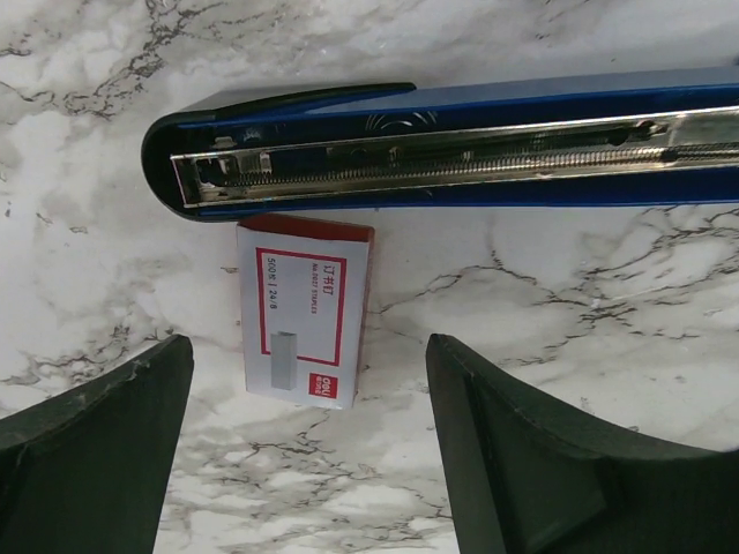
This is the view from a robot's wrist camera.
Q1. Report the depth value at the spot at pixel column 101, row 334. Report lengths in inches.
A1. 7.4 inches

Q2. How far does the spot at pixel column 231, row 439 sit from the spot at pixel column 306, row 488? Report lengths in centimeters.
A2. 4.2 centimeters

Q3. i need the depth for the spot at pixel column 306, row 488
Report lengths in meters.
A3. 0.225 meters

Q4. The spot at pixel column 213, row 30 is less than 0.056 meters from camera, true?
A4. No

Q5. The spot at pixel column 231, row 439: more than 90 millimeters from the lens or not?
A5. Yes

